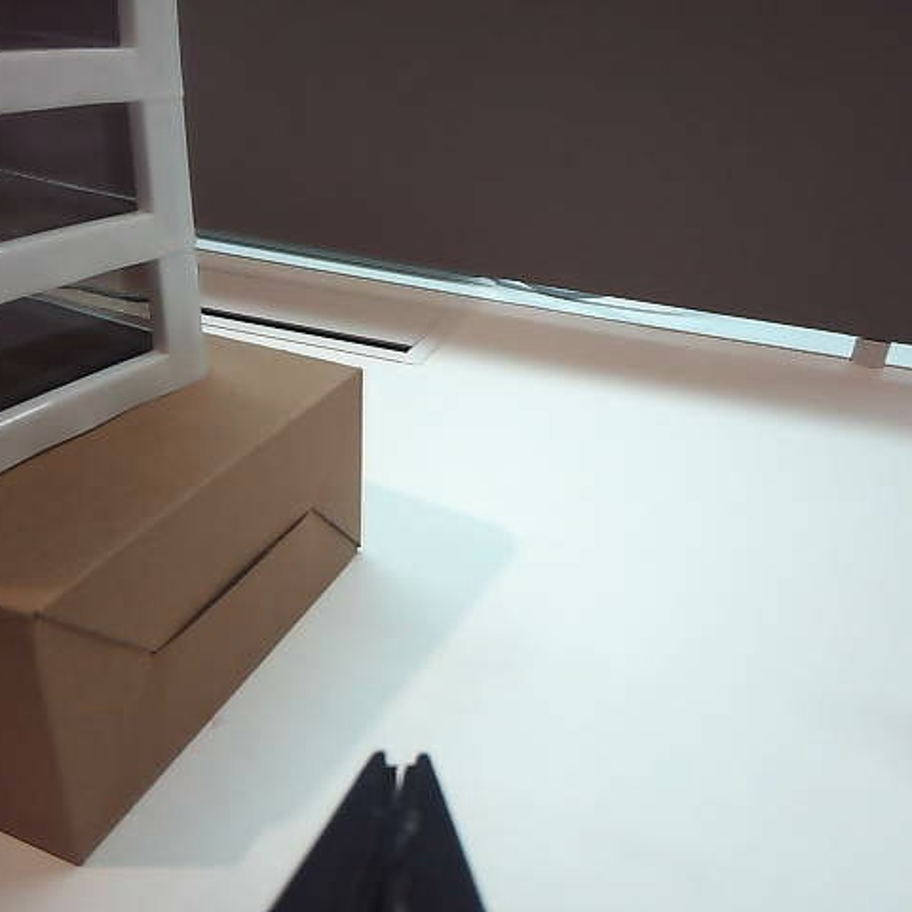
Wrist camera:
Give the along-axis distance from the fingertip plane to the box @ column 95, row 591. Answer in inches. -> 4.4
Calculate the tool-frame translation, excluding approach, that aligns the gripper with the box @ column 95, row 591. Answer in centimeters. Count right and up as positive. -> [-9.5, -6.8]
